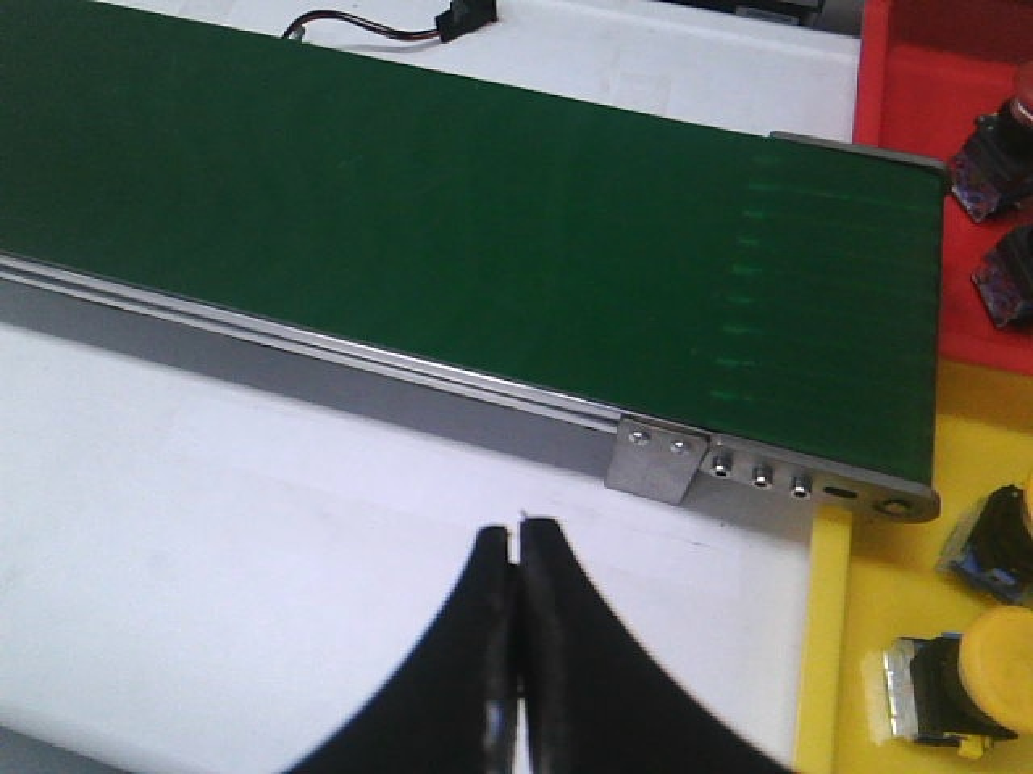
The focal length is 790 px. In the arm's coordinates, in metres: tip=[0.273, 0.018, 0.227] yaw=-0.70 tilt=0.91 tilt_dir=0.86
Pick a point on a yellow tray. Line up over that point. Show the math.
Yellow tray: pixel (880, 589)
Spot straight below the gripper: (525, 727)
Error right in the image: about 0.147 m
Error up in the image: about 0.058 m
Image right, in the arm's axes = (cos(yaw), sin(yaw)) = (cos(-0.70), sin(-0.70)) = (0.765, -0.644)
Image up, in the arm's axes = (-sin(yaw), cos(yaw)) = (0.644, 0.765)
Move = error right * image right + error up * image up = 0.147 * (0.765, -0.644) + 0.058 * (0.644, 0.765) = (0.150, -0.050) m
New position = tip + move = (0.273, 0.018) + (0.150, -0.050) = (0.423, -0.032) m
Distance to move = sqrt(0.150^2 + (-0.050)^2) = 0.158 m
Lined up before the move (within 0.02 m)? 0.158 >= 0.02, so no
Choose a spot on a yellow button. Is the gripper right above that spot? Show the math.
Yellow button: pixel (995, 660)
Spot straight below the gripper: (525, 727)
Error right in the image: about 0.143 m
Error up in the image: about 0.015 m
Image right, in the arm's axes = (cos(yaw), sin(yaw)) = (cos(-0.70), sin(-0.70)) = (0.765, -0.644)
Image up, in the arm's axes = (-sin(yaw), cos(yaw)) = (0.644, 0.765)
Move = error right * image right + error up * image up = 0.143 * (0.765, -0.644) + 0.015 * (0.644, 0.765) = (0.119, -0.081) m
New position = tip + move = (0.273, 0.018) + (0.119, -0.081) = (0.392, -0.063) m
Distance to move = sqrt(0.119^2 + (-0.081)^2) = 0.144 m
Lined up (within 0.02 m)? 0.144 >= 0.02, so no
